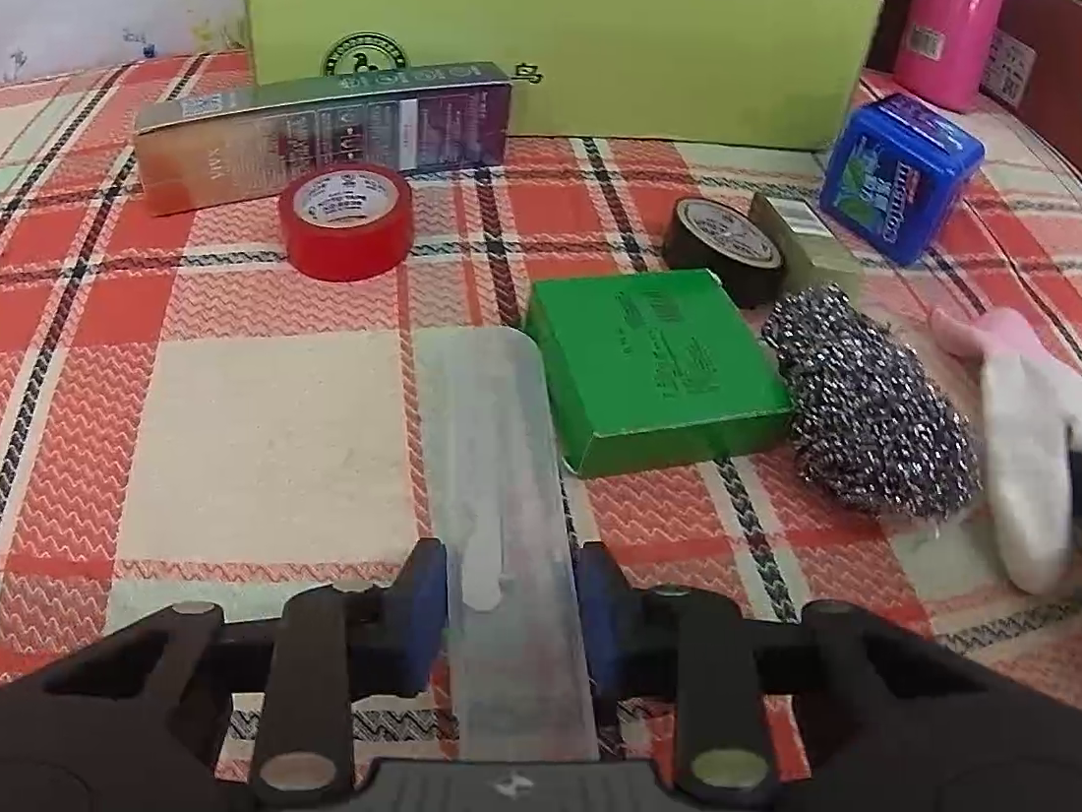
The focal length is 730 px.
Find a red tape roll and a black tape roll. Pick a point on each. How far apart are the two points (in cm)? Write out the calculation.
Red tape roll: pixel (344, 218), depth ≈ 23.4 cm
Black tape roll: pixel (705, 235), depth ≈ 24.5 cm
Offset across the image ≈ 12.3 cm
Depth offset = 24.5 - 23.4 = 1.1 cm
Total distance = √(offset across the image² + depth offset²) = √(12.3² + 1.1²) = 12.3 cm
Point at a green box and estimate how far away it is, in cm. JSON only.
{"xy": [656, 368], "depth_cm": 19.4}
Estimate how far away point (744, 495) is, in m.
0.19
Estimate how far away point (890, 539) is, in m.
0.18
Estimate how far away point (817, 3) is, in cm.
27.2
